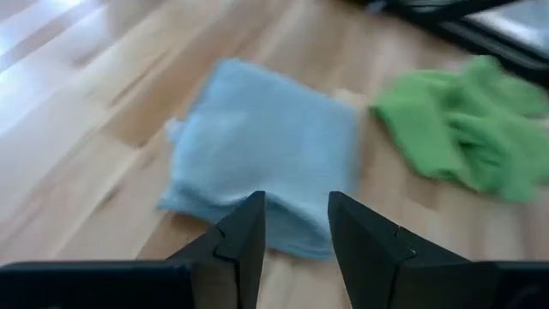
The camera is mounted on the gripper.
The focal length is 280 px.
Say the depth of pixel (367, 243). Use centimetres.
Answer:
about 7.2 centimetres
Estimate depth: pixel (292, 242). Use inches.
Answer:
about 8.2 inches
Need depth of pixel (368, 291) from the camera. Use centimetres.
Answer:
about 7.3 centimetres
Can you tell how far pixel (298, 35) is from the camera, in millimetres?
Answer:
about 343 millimetres
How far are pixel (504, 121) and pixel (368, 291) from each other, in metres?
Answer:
about 0.340 metres
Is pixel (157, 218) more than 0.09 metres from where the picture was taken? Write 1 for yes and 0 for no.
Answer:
1
